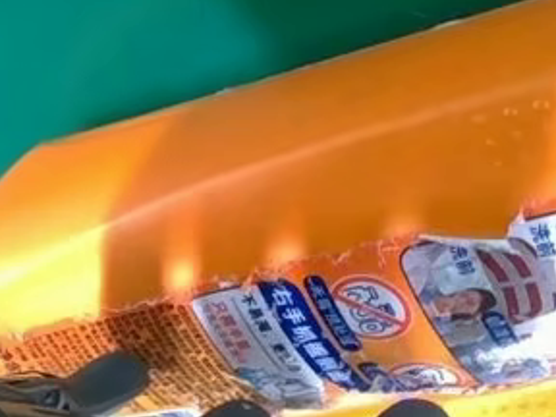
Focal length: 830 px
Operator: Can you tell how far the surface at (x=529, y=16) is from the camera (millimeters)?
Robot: 150 millimeters.
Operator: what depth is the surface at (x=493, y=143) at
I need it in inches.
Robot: 5.6 inches.
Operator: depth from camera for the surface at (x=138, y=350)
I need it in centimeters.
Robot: 18.8 centimeters.
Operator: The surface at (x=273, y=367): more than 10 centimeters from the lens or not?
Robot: Yes.
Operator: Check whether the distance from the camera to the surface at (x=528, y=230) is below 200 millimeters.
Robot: Yes.
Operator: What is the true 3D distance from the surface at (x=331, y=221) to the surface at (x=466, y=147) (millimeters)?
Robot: 29 millimeters.
